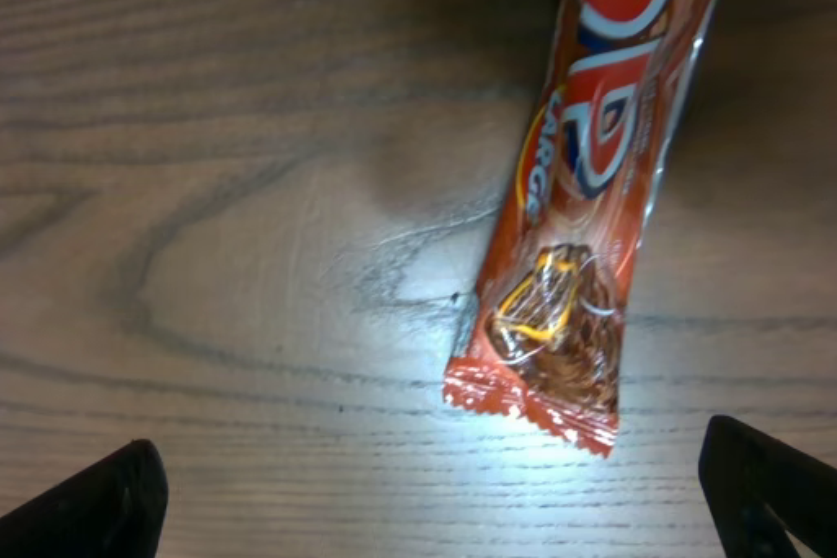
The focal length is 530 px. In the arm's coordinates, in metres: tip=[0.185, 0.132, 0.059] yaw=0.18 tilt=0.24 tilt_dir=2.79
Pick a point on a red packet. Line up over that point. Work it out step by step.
Red packet: pixel (534, 364)
Where the gripper would land: (462, 346)
Gap right in the picture ≈ 0.020 m
Gap up in the picture ≈ -0.002 m
Picture right, in the arm's axes = (cos(yaw), sin(yaw)) = (cos(0.18), sin(0.18)) = (0.984, 0.179)
Picture up, in the arm's axes = (-sin(yaw), cos(yaw)) = (-0.179, 0.984)
Move = gap right · picture right + gap up · picture up = 0.020 · (0.984, 0.179) + (-0.002) · (-0.179, 0.984) = (0.020, 0.002) m
New position = tip + move = (0.185, 0.132) + (0.020, 0.002) = (0.205, 0.134) m
Distance to move = √(0.020² + 0.002²) = 0.02010 m
Lined up before moving (within 0.02 m)? 0.02010 ≥ 0.02, so no
